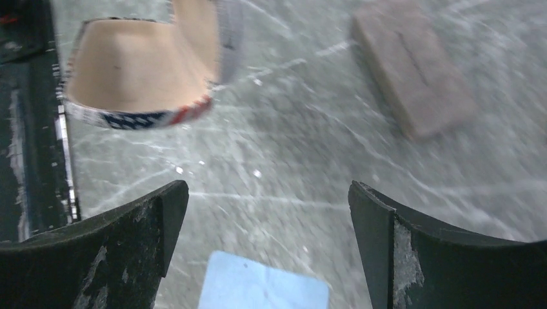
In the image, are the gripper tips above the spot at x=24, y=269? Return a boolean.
True.

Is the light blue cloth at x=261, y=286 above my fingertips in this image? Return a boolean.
False.

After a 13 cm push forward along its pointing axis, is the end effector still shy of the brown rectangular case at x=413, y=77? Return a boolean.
True

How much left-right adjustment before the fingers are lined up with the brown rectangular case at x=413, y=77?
Approximately 143 mm right.

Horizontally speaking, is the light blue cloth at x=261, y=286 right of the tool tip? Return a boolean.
False

